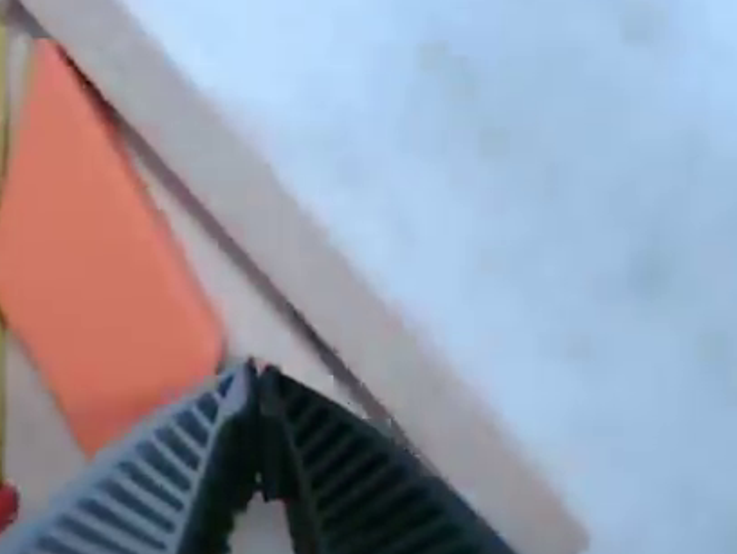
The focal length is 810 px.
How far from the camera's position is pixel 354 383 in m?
0.120

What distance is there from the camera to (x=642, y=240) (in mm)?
115

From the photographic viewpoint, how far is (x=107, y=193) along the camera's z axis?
0.112 meters

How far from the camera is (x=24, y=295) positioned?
0.114m

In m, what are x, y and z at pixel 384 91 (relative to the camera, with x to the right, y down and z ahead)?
(0.002, -0.025, 0.111)

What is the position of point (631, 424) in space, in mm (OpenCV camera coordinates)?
(37, 21, 119)

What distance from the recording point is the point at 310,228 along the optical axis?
0.114 m

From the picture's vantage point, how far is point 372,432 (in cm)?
10.5

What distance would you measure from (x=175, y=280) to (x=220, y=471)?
0.091 ft

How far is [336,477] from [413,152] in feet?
0.146

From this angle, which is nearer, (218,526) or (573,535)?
(218,526)

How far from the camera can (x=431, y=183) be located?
11.3cm

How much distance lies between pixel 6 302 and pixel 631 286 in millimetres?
89

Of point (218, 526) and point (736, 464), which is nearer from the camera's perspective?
point (218, 526)

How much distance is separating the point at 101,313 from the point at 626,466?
78 millimetres

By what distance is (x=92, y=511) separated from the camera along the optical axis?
0.091m

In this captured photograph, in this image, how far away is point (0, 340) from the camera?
0.119 meters

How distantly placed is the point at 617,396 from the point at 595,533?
0.021 m

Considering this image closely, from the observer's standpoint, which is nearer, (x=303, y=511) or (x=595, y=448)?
(x=303, y=511)

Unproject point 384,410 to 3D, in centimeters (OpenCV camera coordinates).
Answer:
(0.2, 2.0, 12.1)
